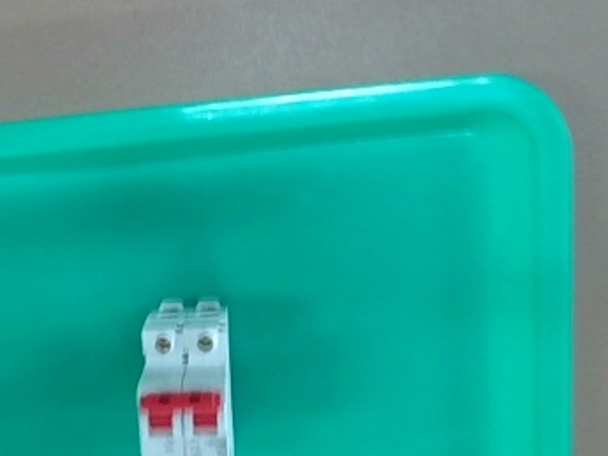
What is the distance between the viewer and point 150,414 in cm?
26.2

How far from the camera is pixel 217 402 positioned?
26.6cm

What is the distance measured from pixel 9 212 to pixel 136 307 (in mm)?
74

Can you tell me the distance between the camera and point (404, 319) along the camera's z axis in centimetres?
32.9

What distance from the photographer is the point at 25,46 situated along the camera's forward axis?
0.293 meters

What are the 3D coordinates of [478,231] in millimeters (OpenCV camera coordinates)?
(79, 2, 324)

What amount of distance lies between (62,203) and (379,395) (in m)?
0.177

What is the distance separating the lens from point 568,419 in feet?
1.062

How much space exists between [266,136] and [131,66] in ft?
0.224

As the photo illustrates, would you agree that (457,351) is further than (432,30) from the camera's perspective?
Yes

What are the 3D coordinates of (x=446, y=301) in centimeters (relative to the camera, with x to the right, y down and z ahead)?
(6.7, 3.5, 33.0)

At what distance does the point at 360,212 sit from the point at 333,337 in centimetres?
6.1

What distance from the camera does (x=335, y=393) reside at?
333 mm

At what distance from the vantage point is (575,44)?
316mm

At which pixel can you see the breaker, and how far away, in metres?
[187,421], 0.266 metres

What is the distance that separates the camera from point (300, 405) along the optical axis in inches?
13.09

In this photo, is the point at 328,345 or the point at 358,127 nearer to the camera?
the point at 358,127
